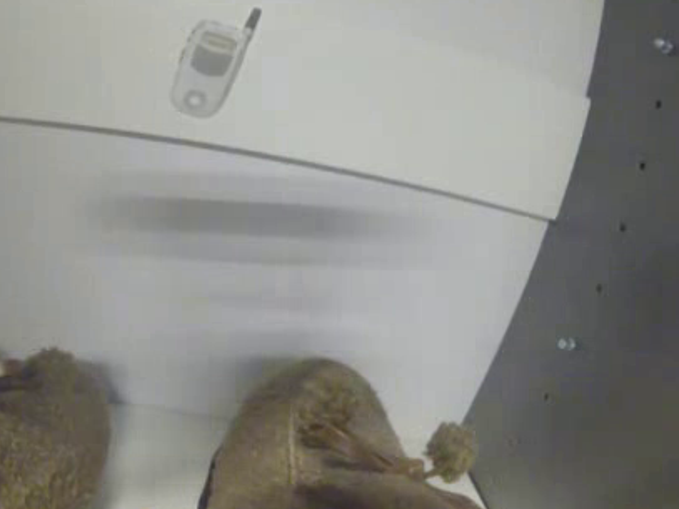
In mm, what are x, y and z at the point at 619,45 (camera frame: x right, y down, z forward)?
(141, -121, 228)

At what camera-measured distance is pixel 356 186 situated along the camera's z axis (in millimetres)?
246

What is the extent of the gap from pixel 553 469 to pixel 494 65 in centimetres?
21.6

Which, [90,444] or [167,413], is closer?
[90,444]

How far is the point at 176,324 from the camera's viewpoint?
25.1 cm

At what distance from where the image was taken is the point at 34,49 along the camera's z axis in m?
0.195

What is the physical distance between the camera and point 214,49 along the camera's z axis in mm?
214

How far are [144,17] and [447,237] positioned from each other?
0.595 feet

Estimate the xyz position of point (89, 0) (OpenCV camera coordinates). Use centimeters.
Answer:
(-10.2, -12.9, 19.4)

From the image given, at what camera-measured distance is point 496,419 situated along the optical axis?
0.279 metres

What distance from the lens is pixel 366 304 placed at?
267 millimetres

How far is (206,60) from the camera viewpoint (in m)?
0.215

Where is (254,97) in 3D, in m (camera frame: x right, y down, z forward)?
(-0.035, -0.078, 0.224)

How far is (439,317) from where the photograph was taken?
0.279 meters

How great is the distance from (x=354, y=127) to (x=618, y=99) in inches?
5.09

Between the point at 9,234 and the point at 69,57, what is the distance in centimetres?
9.7

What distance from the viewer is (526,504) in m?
0.230

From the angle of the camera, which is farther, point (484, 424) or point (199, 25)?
point (484, 424)

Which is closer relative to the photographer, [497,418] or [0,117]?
[0,117]

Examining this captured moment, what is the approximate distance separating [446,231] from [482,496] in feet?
0.548

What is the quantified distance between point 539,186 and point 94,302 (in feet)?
0.746
